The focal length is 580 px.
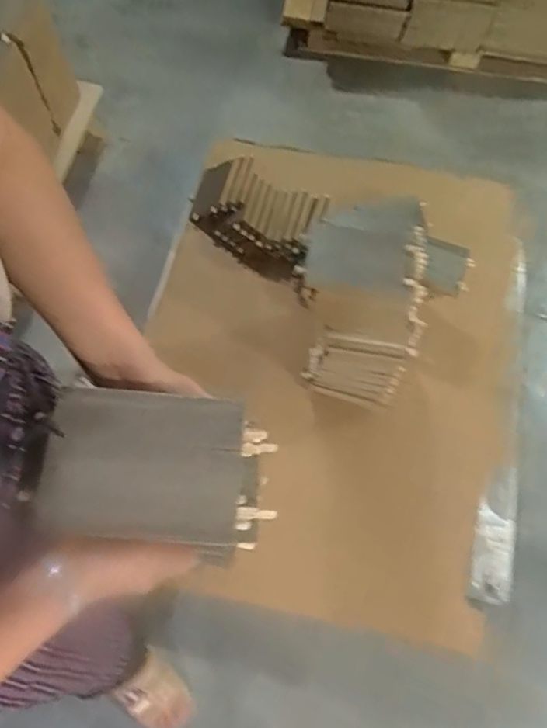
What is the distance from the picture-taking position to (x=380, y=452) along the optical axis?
4.170ft

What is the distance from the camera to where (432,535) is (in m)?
1.22

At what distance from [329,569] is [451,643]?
273 mm

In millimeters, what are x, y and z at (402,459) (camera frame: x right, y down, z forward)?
(278, 208, 1259)

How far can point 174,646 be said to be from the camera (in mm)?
1169

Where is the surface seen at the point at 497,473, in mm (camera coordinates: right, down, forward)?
(500, 244, 1298)

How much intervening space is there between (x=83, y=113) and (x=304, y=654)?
1.59 metres

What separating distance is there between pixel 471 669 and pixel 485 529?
0.889ft

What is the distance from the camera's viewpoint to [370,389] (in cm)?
125.9

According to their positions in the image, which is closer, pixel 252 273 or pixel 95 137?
pixel 252 273

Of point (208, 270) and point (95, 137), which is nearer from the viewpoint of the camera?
point (208, 270)

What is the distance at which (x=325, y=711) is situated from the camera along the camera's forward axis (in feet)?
3.69

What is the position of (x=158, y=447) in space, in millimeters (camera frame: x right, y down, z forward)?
(-93, 67, 467)

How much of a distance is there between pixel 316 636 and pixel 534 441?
0.70m

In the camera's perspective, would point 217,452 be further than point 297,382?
No

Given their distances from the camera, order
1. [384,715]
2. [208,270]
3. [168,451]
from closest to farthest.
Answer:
[168,451]
[384,715]
[208,270]

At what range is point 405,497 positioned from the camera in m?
1.24

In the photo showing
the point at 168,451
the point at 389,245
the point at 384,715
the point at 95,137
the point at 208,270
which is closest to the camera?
the point at 168,451

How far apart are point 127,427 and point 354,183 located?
1274 mm

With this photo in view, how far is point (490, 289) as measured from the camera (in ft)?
4.83

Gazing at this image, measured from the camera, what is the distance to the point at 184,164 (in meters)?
1.81

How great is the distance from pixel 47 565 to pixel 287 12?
210.8 centimetres

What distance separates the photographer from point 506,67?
5.872 ft
